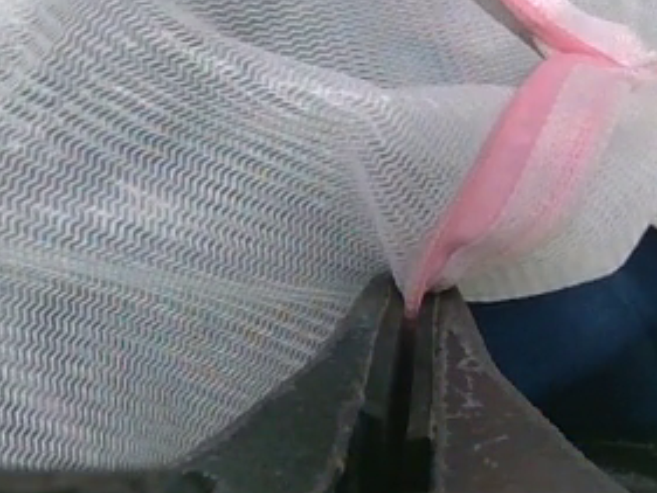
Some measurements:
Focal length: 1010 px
From the lens, the point at (459, 213) is about 14.7cm away.
Between the point at (279, 468) and the point at (270, 255), the one that comes first in depth is the point at (279, 468).
As far as I can tell, the point at (57, 96) is 15.7cm from the camera.
From the lens, the point at (531, 302) is about 17.6cm away.
The distance from the camera to the point at (281, 302) is 16.5cm.
